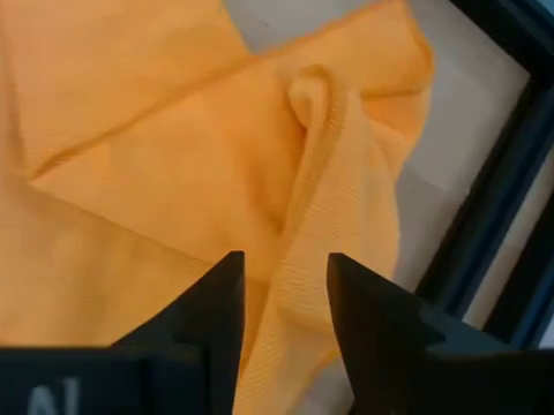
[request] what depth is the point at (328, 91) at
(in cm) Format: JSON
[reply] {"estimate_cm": 17.0}
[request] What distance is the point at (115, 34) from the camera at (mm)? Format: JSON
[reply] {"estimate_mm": 164}
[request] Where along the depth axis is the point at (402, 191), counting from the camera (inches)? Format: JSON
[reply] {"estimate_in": 8.4}
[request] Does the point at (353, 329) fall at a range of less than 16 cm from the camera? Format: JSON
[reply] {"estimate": true}
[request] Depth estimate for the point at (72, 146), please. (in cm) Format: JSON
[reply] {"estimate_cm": 15.8}
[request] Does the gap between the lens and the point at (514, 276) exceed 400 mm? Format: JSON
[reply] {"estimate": false}
